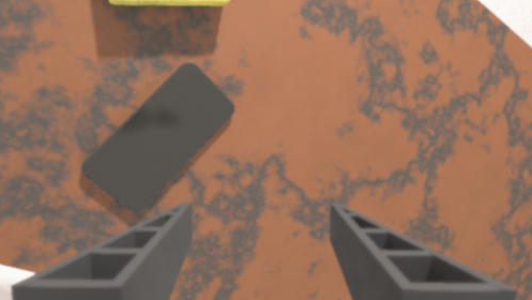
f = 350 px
> The spot at (437,188), relative to the gripper: left side or right side?
right
> State the up/down offset of the phone from the gripper's pointing line in the gripper frame.
0.9 cm up
> In 3D, how far are the fingertips from the spot at (41,155)?
26.9 cm
> Tell me the sideways distance I'd have to cover to line up with the phone.
10.3 cm to the left
> Looking at this photo, what's the depth of the phone?
35.9 cm
